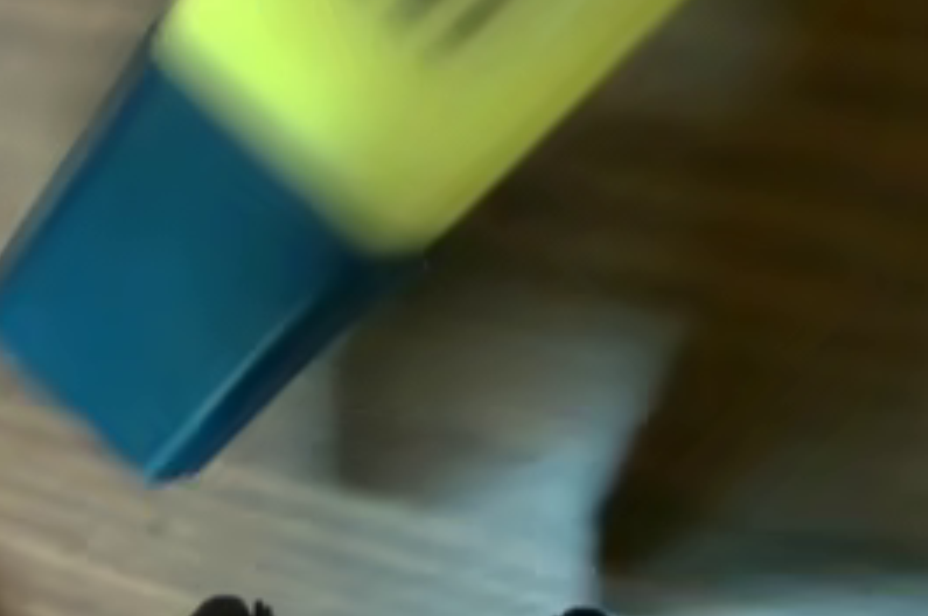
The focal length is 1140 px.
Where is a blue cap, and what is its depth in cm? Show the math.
Pixel: (180, 281)
Opposite edges: (51, 186), (289, 376)
Apparent size = √((289 − 51)² + (376 − 186)²) = 305 px
True size ≈ 2.3 cm
Distance = focal length × true size ÷ apparent size = 1140 × 2.3 ÷ 305 = 8.6 cm
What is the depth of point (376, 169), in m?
0.072
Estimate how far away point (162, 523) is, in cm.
11.9
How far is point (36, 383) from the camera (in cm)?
9.3
